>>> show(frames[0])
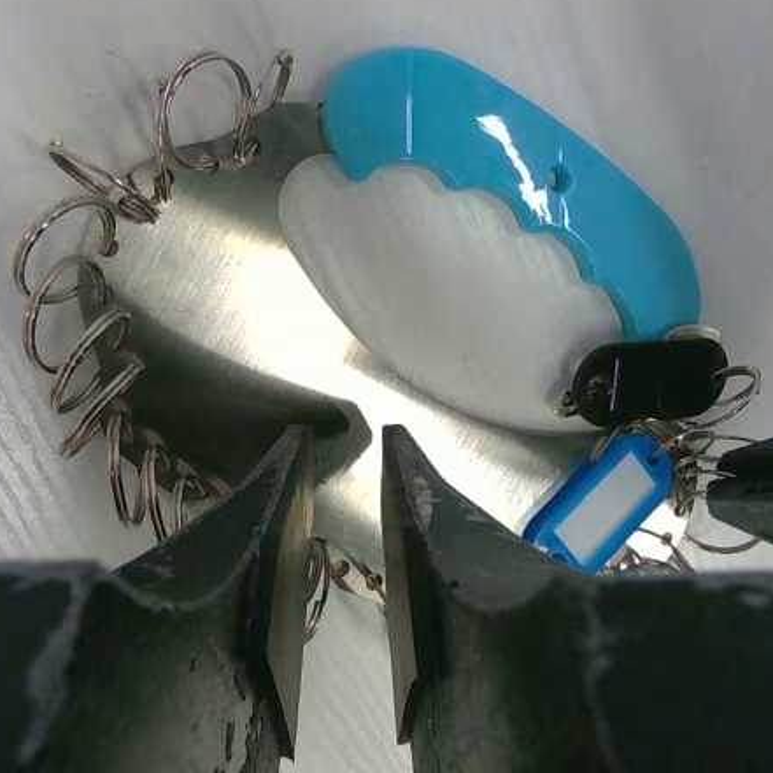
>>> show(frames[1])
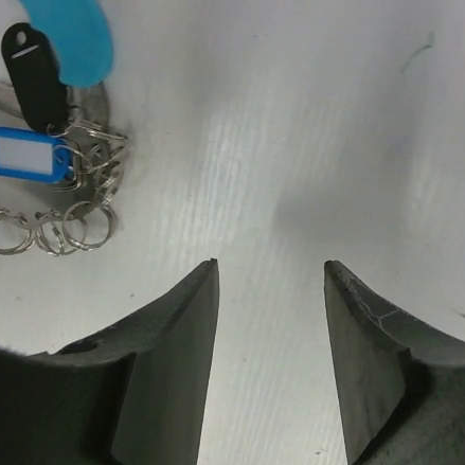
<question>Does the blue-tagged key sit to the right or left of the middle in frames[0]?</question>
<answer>right</answer>
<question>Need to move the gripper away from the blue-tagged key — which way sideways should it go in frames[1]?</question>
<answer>right</answer>
